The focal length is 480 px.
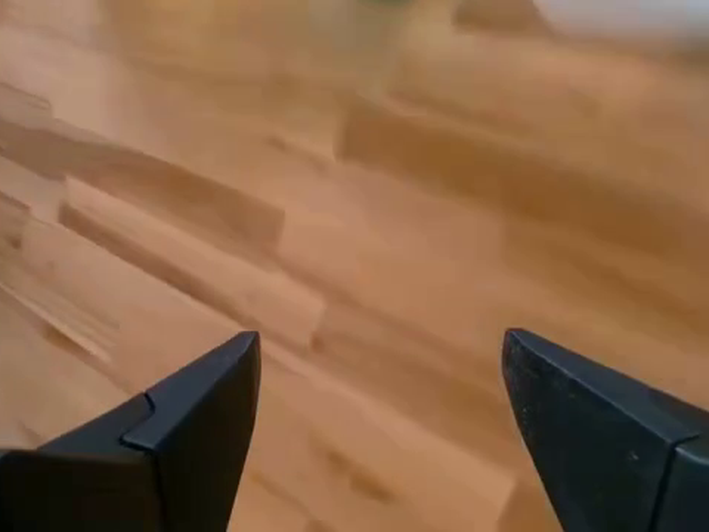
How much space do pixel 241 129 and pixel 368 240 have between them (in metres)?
0.129

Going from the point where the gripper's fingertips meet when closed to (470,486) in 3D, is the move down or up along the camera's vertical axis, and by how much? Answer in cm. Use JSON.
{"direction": "down", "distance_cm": 10.6}

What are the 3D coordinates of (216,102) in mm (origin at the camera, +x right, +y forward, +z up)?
(-103, 353, 121)

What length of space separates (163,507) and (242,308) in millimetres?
283

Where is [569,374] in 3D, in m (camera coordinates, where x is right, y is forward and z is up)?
(0.036, 0.081, -0.018)

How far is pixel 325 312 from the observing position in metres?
0.311

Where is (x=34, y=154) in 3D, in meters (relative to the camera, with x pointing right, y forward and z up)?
(-0.303, 0.442, 0.105)

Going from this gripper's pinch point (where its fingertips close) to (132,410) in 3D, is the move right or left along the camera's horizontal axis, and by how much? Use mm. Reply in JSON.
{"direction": "left", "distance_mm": 40}

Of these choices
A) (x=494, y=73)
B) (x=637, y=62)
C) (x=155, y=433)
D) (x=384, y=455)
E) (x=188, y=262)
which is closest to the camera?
(x=155, y=433)

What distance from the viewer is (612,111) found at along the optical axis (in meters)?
0.247

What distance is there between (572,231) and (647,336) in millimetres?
63

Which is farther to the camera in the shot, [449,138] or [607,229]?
[449,138]

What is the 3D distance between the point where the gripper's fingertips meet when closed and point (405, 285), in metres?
0.182

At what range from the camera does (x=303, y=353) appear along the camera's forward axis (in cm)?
31.7

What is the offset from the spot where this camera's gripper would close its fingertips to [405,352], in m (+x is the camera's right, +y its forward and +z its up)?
(0.023, 0.179, -0.033)

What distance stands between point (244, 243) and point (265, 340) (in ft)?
0.231

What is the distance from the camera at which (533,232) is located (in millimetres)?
261

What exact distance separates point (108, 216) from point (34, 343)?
0.496 feet

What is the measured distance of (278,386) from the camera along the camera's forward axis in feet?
1.064

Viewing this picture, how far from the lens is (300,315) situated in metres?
0.319

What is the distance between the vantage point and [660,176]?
237 millimetres

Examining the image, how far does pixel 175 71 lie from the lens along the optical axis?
371mm

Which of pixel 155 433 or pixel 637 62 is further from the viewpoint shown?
pixel 637 62

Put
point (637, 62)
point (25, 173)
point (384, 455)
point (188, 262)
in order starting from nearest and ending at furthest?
point (637, 62), point (384, 455), point (188, 262), point (25, 173)

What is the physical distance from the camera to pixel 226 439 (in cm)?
8.2

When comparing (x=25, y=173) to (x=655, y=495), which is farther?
(x=25, y=173)

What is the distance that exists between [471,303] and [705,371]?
11.3 centimetres
